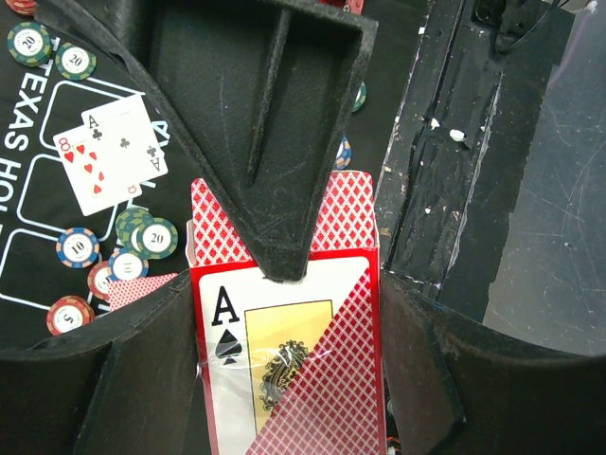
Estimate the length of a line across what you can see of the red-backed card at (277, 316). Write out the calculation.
Real size ~ 6.4 cm
Edge pixels: (197, 320), (378, 312)
Size in the image = sqrt((378 - 197)**2 + (320 - 312)**2) = 181 px
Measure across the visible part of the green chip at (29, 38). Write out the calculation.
Real size ~ 4.4 cm
Edge pixels: (29, 22), (29, 66)
Size in the image = 66 - 22 = 44 px
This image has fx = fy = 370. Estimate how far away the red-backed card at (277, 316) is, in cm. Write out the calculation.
Distance = focal length * real size / size in the image = 370 * 6.4 / 181 = 13.1 cm
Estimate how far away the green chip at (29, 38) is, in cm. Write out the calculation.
Distance = focal length * real size / size in the image = 370 * 4.4 / 44 = 37.0 cm
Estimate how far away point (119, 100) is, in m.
0.38
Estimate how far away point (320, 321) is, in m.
0.13
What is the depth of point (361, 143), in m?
0.40
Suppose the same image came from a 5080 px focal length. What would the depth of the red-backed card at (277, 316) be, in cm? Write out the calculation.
Distance = focal length * real size / size in the image = 5080 * 6.4 / 181 = 179.6 cm
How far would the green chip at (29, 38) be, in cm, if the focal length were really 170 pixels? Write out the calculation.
Distance = focal length * real size / size in the image = 170 * 4.4 / 44 = 17.0 cm
